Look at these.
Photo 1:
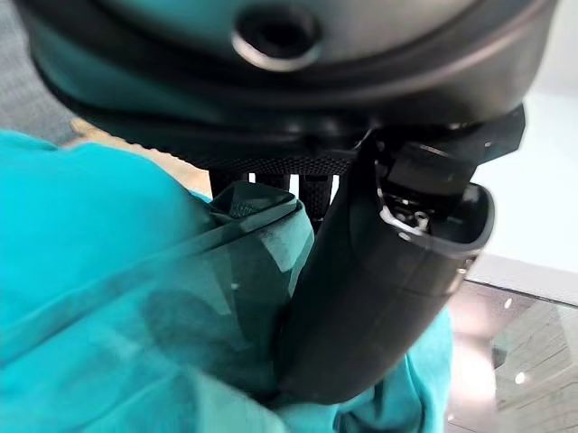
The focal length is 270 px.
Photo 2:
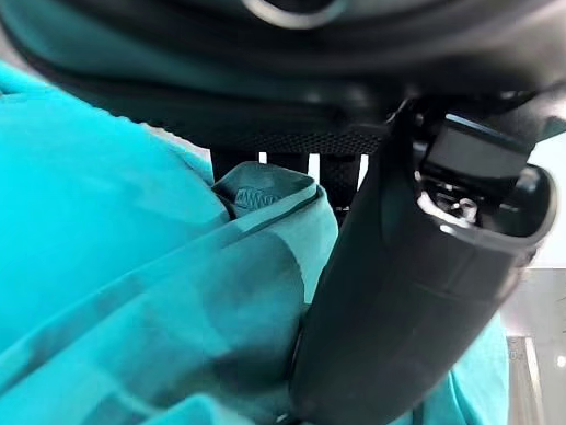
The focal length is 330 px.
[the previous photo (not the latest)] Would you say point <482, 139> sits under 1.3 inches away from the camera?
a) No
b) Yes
a
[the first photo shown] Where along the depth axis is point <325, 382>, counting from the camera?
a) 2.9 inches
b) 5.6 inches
a
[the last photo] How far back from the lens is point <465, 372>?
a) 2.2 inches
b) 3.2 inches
b
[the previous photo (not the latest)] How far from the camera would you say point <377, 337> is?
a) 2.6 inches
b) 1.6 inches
a
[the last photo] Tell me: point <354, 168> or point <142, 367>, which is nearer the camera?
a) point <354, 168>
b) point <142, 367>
b
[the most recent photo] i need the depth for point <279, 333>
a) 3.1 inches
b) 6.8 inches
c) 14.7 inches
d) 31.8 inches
a
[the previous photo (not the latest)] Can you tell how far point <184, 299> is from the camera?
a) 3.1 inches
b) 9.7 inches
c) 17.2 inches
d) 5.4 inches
a
